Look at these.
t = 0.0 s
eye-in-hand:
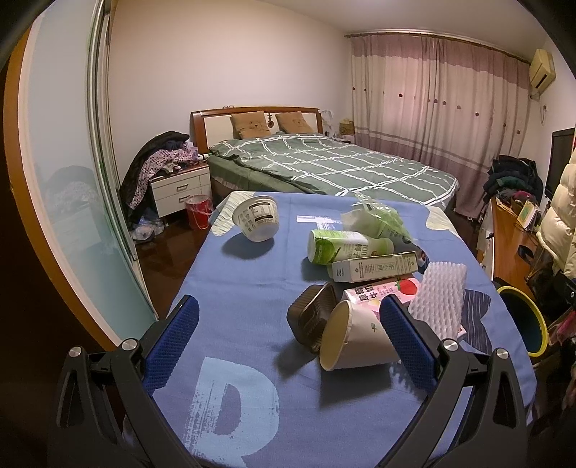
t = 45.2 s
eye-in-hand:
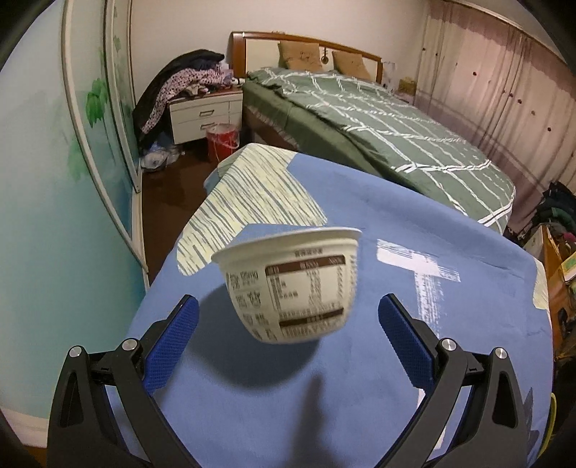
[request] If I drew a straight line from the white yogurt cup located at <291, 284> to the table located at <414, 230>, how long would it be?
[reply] About 20.0 cm apart.
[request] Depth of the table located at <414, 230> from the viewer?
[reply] The depth is 22.9 cm.
